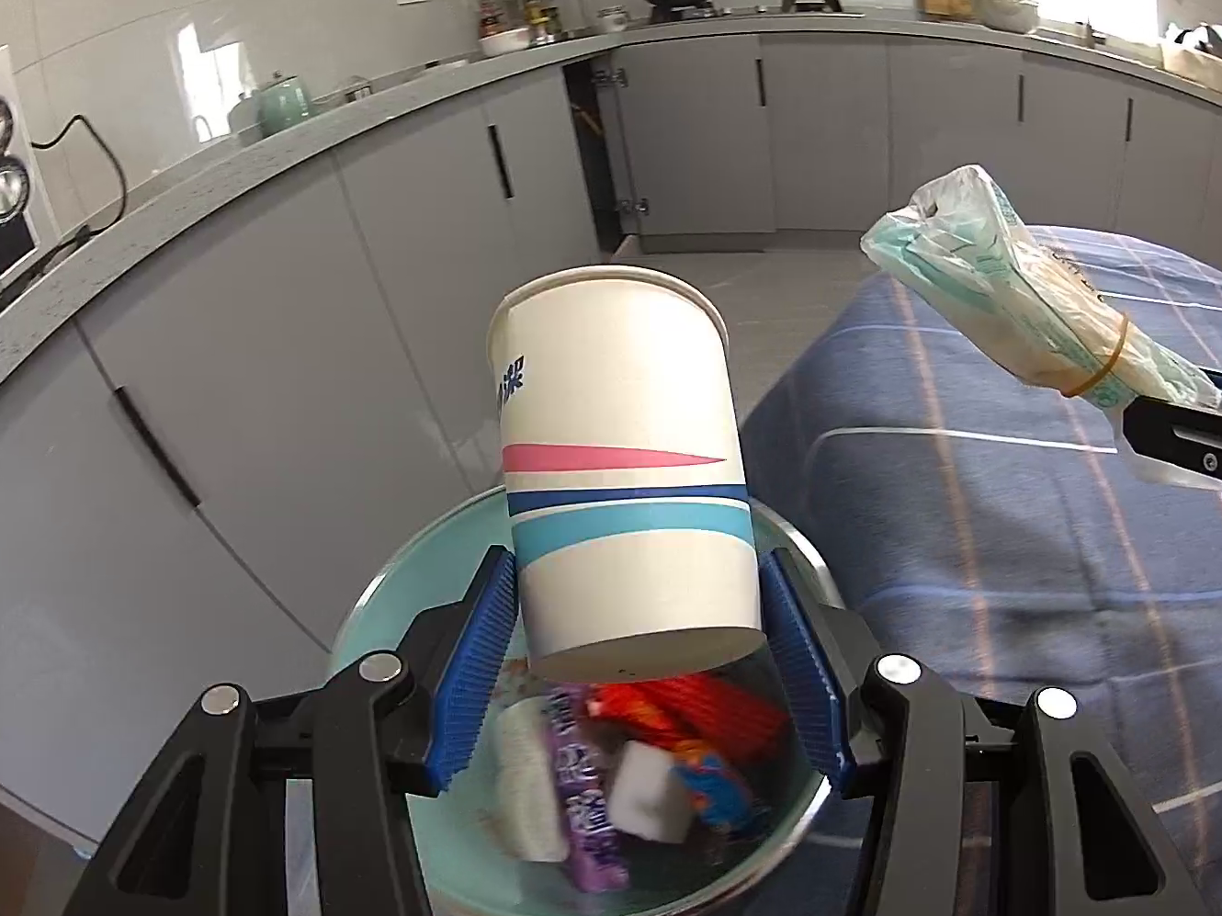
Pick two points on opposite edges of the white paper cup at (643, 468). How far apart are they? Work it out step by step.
Real size ≈ 5.1 cm
Endpoints: (506, 487), (739, 456)
Size in pixels = √((739 − 506)² + (487 − 456)²) = 235 px
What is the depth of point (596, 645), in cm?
9.6
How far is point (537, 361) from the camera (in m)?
0.12
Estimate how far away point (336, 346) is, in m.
0.64
